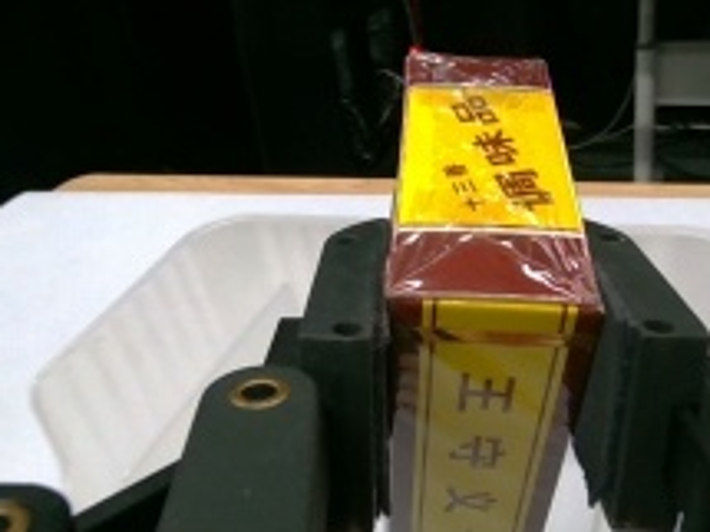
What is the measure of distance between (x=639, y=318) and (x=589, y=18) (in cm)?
190.1

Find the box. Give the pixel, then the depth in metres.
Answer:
(480, 266), 0.085 metres

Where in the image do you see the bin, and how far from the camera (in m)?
[137,335], 0.301 m

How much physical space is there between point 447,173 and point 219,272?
0.253m

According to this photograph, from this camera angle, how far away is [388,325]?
0.274ft

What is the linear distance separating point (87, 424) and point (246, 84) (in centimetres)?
140.0

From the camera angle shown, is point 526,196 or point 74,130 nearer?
point 526,196

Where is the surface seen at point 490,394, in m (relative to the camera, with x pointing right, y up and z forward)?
(0.017, -0.016, 0.089)

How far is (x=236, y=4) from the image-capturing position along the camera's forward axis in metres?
1.518

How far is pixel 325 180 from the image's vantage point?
621 millimetres

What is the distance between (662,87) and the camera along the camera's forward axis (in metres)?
1.630

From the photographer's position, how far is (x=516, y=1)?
1713 millimetres

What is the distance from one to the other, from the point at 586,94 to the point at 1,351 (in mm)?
1743

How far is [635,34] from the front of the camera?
5.723ft

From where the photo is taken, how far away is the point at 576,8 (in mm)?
1779

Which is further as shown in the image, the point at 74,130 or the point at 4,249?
the point at 74,130

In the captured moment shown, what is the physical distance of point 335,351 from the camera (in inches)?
2.96

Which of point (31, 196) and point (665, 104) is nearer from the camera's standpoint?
point (31, 196)

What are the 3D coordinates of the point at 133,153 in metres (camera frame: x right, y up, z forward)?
(-0.477, 0.246, 1.595)
